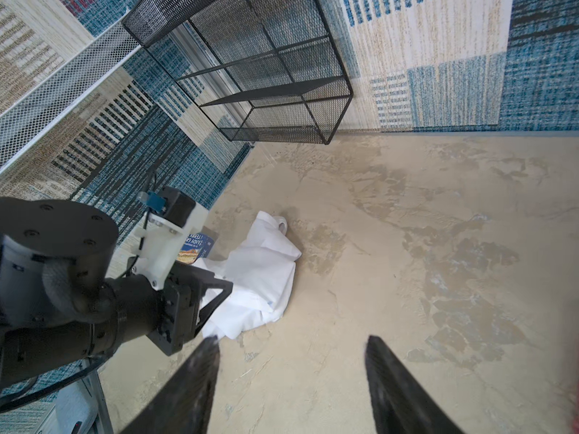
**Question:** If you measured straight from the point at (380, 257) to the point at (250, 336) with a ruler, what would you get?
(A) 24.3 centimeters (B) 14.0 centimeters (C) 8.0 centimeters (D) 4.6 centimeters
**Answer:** A

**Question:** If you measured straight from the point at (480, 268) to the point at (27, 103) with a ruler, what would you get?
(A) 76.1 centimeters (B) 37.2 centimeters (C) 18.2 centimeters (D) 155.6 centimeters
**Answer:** A

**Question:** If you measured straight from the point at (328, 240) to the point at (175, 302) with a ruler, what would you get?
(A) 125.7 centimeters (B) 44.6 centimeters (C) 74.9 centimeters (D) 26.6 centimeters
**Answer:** D

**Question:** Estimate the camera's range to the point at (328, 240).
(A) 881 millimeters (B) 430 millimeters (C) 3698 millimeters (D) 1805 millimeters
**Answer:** B

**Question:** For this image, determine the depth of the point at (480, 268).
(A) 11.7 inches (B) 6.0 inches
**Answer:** A

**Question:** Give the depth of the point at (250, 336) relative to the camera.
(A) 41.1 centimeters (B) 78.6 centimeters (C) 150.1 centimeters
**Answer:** A

